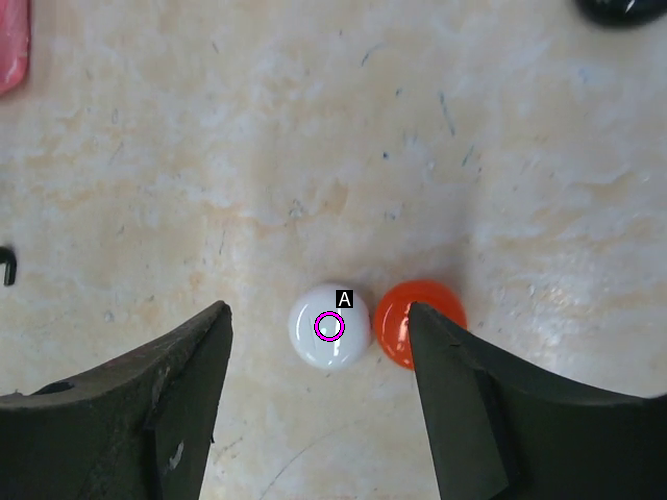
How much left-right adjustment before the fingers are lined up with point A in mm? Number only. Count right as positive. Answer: 2
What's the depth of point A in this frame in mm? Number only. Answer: 226
